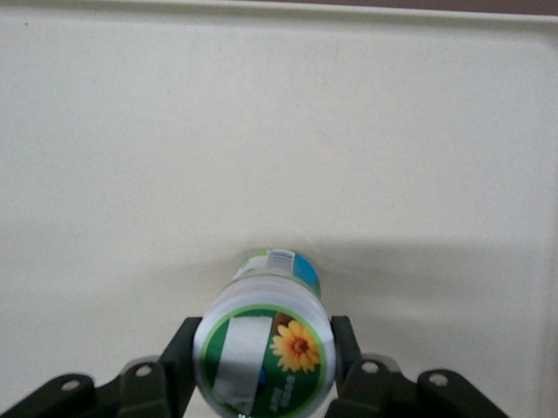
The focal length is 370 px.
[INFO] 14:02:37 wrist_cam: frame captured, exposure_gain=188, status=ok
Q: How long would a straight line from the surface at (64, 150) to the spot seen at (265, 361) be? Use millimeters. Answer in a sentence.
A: The segment joining the surface at (64, 150) and the spot seen at (265, 361) has a length of 178 mm.
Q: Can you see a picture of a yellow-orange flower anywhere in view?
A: Yes, there is one.
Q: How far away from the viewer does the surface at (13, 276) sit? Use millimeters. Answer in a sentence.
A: The z-distance from the camera to the surface at (13, 276) is 234 mm.
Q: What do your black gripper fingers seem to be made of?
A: They seem to be made of hard black plastic.
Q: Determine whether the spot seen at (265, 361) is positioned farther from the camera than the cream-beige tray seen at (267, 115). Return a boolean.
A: false
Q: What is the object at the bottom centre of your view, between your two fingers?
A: A small white container with a green label
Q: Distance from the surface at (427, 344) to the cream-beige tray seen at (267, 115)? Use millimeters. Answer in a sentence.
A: The real-world distance between the cream-beige tray seen at (267, 115) and the surface at (427, 344) is approximately 169 mm.
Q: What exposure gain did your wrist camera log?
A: 188
